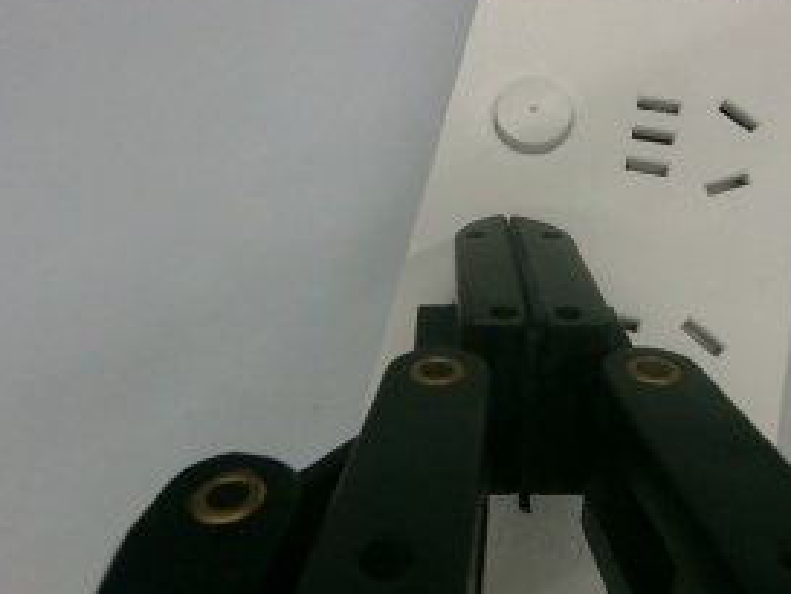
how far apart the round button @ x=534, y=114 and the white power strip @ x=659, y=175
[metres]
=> about 0.025 metres
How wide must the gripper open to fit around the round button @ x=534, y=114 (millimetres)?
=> about 14 millimetres
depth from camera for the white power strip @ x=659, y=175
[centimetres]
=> about 11.3 centimetres
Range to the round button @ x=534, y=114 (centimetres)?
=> about 11.6 centimetres
